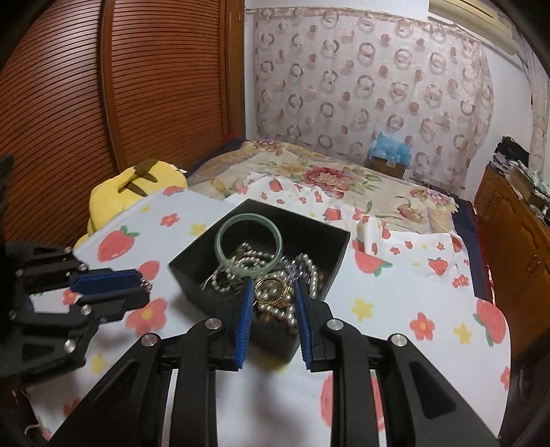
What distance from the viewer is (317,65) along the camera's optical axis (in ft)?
4.733

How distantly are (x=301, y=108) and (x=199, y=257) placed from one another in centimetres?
202.4

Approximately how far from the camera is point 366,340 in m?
0.068

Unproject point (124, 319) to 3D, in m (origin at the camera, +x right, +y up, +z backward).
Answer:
(-0.169, -0.099, -0.181)

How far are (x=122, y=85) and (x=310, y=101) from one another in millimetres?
1643

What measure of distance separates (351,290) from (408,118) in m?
1.890

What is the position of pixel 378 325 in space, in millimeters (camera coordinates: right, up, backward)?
(107, -96, -182)

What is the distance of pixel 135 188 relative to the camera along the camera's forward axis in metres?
0.568

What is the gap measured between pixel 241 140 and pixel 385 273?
130.2 cm

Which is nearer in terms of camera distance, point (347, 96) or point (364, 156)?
point (347, 96)

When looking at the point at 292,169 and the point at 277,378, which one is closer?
the point at 277,378

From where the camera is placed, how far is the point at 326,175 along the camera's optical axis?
3.594 ft

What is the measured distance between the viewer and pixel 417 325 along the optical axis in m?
0.175

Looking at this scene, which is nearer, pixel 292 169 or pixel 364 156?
pixel 292 169

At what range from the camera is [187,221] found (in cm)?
31.5

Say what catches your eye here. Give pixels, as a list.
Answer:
- box (193, 279)
- gold ring (272, 291)

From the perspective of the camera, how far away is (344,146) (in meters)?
1.823

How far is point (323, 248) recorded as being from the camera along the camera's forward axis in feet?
0.740
